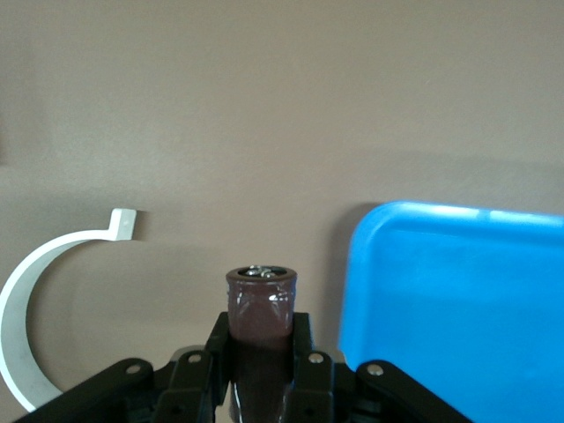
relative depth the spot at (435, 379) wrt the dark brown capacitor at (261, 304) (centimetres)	15.4
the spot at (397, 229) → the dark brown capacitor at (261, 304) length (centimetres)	17.9
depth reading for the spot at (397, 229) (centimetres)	27.7
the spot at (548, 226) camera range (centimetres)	25.1
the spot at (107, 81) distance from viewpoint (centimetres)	27.9
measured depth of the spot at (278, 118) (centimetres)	27.9
